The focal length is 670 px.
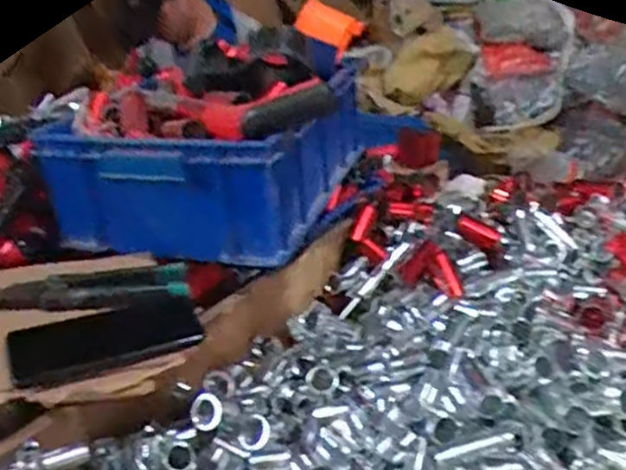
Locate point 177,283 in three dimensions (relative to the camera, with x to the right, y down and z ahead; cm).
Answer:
(-14.2, 5.1, 70.4)

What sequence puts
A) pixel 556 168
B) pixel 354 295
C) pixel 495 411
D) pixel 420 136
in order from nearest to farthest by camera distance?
pixel 495 411
pixel 354 295
pixel 420 136
pixel 556 168

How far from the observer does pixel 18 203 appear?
2.775ft

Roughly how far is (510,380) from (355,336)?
23.4 centimetres

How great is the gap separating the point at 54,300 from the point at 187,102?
0.931ft

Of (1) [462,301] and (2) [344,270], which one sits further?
(2) [344,270]

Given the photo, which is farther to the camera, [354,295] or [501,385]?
[354,295]

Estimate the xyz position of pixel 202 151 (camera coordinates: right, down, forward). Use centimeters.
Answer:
(-10.9, -8.2, 66.1)

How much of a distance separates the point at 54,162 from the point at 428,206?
1.664ft

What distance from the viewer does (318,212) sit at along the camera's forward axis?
0.863 m

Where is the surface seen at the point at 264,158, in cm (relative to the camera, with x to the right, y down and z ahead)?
(-4.9, -7.7, 67.4)

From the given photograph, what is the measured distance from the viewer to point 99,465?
569 millimetres

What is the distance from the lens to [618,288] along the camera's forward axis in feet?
2.623

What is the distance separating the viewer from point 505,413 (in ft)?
1.889

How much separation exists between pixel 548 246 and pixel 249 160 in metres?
0.417

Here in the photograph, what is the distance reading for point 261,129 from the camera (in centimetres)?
69.2

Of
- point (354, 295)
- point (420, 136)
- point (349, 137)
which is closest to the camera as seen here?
point (354, 295)

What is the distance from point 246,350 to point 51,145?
1.032 ft

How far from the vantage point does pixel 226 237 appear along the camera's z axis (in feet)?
2.559

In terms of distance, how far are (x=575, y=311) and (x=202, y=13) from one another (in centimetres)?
154.5

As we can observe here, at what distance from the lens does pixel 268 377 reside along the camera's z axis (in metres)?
0.725

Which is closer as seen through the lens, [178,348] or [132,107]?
[178,348]

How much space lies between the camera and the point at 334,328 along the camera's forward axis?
2.656 feet
